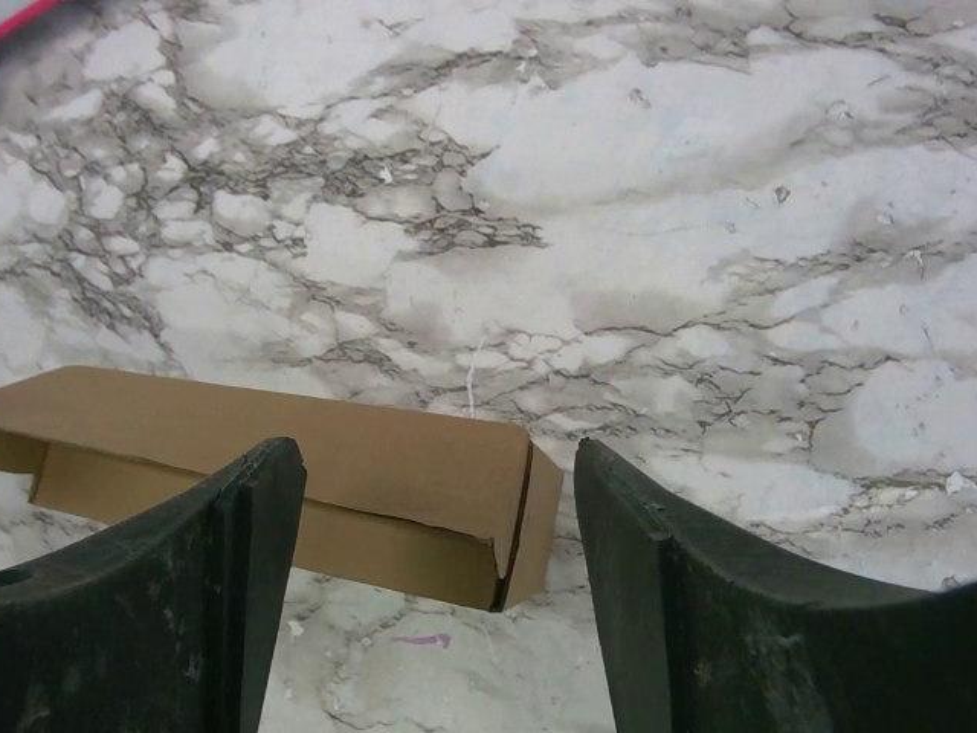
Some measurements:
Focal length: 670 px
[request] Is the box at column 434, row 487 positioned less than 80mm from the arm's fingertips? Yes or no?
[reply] Yes.
